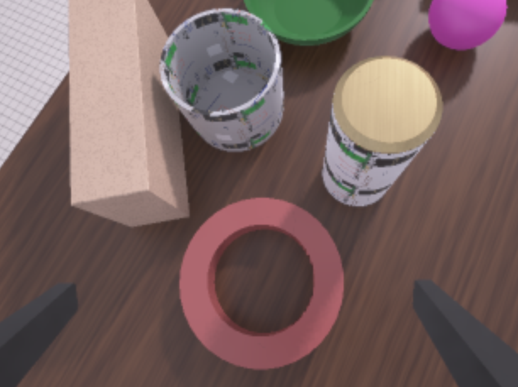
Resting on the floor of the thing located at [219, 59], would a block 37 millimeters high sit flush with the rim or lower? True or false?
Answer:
true
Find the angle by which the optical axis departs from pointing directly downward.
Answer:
about 15 degrees
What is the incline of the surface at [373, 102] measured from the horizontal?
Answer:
about 0 degrees
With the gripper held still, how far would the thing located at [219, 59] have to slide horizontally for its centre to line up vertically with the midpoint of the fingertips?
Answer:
about 157 millimeters
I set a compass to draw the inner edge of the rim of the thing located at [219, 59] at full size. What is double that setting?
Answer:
about 78 millimeters
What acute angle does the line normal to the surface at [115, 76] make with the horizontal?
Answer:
about 90 degrees
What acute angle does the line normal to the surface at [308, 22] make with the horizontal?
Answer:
about 90 degrees
